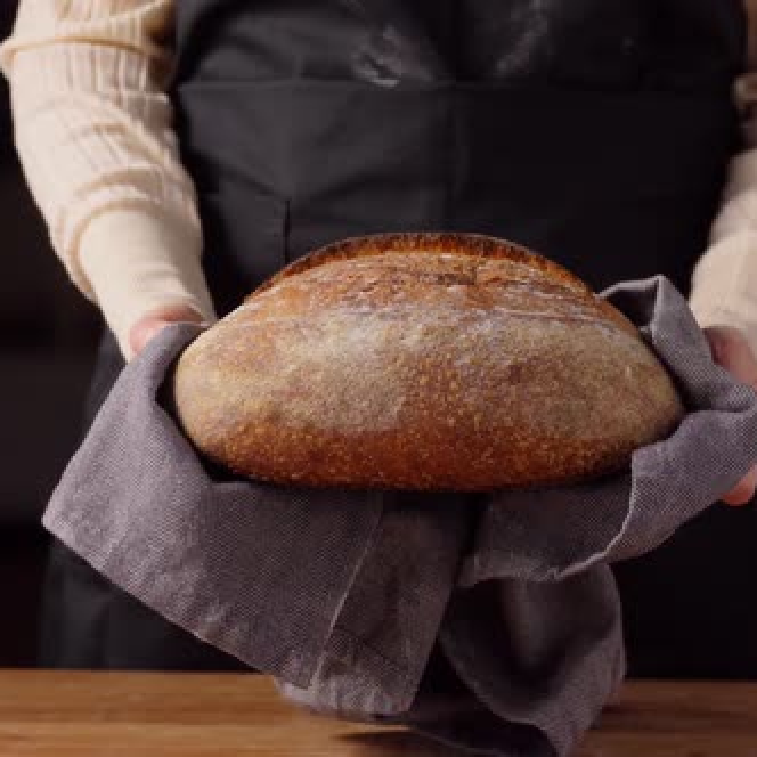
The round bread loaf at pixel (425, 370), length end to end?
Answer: Around 24.5 cm, longest side.
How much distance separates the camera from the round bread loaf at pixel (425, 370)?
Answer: It's roughly 131.8 cm from the lens.
